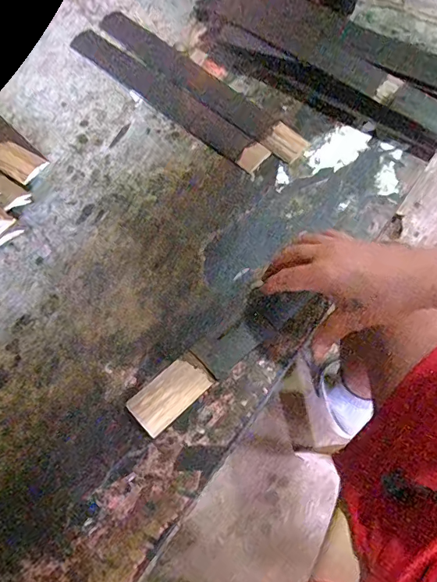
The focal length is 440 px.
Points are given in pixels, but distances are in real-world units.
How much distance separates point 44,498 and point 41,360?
5.14 inches

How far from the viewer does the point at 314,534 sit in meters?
0.840

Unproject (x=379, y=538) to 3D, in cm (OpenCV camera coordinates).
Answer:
(16.4, 25.2, 44.6)

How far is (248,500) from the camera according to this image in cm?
85.9

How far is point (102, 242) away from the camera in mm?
501

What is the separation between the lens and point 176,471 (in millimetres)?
396

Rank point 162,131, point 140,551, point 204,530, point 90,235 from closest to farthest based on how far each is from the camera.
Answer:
point 140,551, point 90,235, point 162,131, point 204,530

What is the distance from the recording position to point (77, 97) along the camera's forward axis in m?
0.590

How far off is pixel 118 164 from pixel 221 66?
20.6 centimetres

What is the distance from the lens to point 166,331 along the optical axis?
17.90 inches

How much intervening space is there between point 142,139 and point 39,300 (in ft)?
0.797

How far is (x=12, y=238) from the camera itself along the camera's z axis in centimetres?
50.7

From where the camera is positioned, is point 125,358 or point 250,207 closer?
point 125,358

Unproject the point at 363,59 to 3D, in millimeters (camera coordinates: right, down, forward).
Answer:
(177, -282, 535)

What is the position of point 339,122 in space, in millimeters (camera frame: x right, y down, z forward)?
(154, -214, 558)

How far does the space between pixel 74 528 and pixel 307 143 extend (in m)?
0.486

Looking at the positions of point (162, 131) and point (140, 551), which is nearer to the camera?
point (140, 551)

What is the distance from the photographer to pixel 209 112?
0.564 meters

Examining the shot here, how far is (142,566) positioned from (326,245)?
0.317 metres

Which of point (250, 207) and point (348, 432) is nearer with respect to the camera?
point (250, 207)

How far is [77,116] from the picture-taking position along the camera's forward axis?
57.6cm

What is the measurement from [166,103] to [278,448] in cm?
69.9

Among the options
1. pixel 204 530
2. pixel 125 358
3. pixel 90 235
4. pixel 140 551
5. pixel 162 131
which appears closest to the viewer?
pixel 140 551
